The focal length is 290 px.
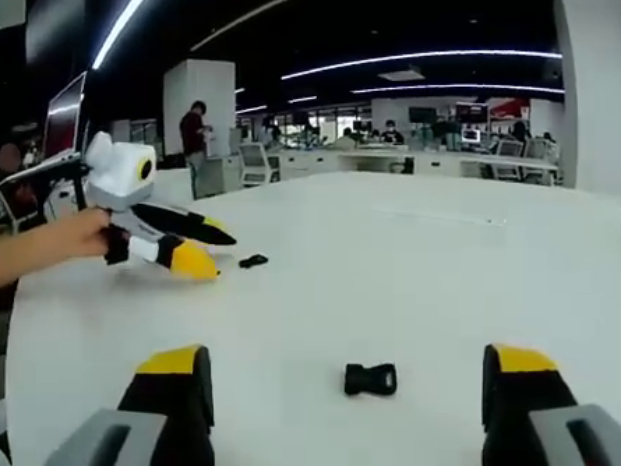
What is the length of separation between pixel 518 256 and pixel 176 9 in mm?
4261

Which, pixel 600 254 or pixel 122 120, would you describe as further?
pixel 122 120

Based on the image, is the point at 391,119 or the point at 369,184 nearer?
the point at 369,184

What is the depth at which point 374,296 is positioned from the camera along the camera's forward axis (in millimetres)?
260

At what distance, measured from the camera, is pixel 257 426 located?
0.130 metres

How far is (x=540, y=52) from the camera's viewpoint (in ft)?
8.954

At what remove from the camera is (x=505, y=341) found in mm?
169

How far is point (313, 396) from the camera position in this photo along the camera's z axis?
0.493 feet

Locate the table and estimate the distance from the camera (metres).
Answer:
(571, 296), 0.200 metres

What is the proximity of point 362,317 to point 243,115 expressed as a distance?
614.6cm

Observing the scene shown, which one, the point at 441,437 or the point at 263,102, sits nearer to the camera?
the point at 441,437

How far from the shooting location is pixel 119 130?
14.667 feet

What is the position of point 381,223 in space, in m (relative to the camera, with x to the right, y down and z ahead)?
(0.121, -0.015, 0.494)

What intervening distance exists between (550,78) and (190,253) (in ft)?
19.051

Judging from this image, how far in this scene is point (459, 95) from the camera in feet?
14.524

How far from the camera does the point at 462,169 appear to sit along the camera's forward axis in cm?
227.7

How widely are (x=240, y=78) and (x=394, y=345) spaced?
6300 mm

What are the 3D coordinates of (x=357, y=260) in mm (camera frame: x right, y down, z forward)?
(56, 32, 346)
